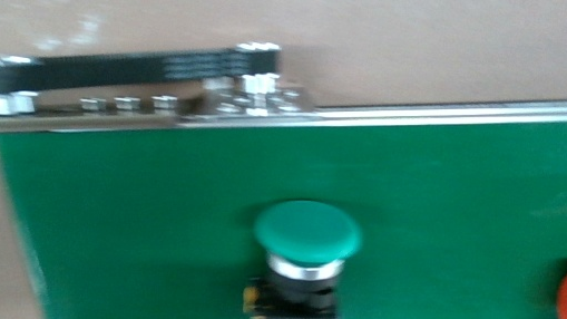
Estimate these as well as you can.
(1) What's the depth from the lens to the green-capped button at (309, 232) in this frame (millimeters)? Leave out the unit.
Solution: 175
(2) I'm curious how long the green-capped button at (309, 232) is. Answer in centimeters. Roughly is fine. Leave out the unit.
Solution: 4
